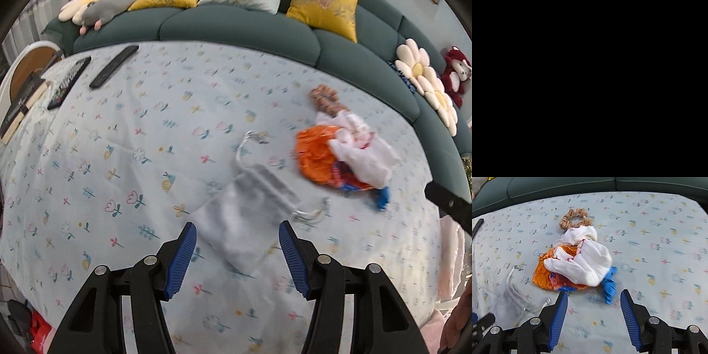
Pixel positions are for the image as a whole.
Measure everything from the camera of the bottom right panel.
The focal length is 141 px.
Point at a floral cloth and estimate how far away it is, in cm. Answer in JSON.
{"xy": [672, 248], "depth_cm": 25.5}
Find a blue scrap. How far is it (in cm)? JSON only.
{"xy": [609, 286], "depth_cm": 21.9}
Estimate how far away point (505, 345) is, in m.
0.063
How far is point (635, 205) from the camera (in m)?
0.334
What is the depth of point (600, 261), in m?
0.214
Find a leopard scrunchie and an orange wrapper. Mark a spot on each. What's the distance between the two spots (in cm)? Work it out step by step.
Leopard scrunchie: at (574, 219), depth ≈ 32.6 cm
Orange wrapper: at (547, 273), depth ≈ 24.9 cm
Offset in the image plane ≈ 12.8 cm
Depth offset = 32.6 - 24.9 = 7.7 cm
Total distance = √(offset in the image plane² + depth offset²) = √(12.8² + 7.7²) = 14.9 cm
